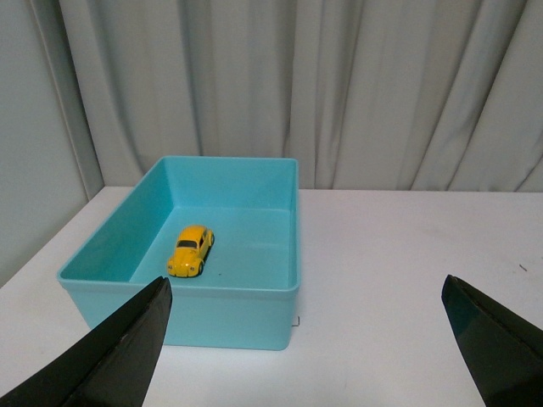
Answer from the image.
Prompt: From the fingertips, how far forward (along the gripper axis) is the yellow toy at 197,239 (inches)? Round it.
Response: 12

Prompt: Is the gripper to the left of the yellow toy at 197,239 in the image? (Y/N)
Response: N

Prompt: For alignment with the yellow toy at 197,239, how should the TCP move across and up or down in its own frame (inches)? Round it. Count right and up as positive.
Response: [-4, -8]

